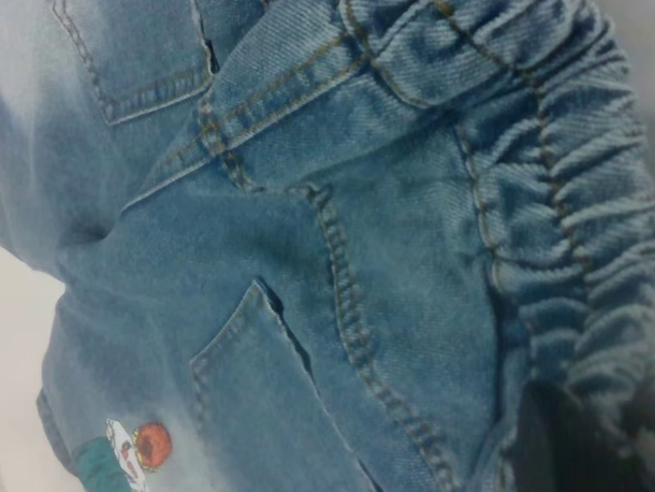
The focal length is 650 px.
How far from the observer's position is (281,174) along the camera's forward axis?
208 millimetres

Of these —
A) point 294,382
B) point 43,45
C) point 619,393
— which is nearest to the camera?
point 619,393

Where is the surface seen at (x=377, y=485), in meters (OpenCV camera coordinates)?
(0.016, 0.078, 0.213)

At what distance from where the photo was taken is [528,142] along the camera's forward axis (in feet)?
0.48

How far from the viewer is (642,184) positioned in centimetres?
13.3

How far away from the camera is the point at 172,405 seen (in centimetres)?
34.7

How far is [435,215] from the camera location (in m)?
0.17

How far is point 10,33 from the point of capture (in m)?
0.39

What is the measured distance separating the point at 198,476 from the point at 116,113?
189 millimetres

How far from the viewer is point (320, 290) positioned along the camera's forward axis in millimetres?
215

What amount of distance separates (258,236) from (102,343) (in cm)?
19.9

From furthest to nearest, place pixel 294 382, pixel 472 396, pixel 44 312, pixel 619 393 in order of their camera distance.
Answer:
1. pixel 44 312
2. pixel 294 382
3. pixel 472 396
4. pixel 619 393

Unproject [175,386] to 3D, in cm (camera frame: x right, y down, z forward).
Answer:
(-7.9, 7.3, 33.9)

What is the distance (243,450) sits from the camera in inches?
11.76

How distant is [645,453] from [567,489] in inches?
1.12

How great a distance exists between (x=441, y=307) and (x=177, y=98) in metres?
0.15

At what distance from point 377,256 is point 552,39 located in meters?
0.08

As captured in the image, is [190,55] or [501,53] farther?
[190,55]

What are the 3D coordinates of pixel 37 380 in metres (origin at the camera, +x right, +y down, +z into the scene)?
(-0.246, 0.114, 0.557)

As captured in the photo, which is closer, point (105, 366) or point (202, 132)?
point (202, 132)

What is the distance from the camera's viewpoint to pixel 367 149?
180 mm

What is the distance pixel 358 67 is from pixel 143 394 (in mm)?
268

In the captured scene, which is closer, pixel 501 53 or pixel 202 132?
pixel 501 53
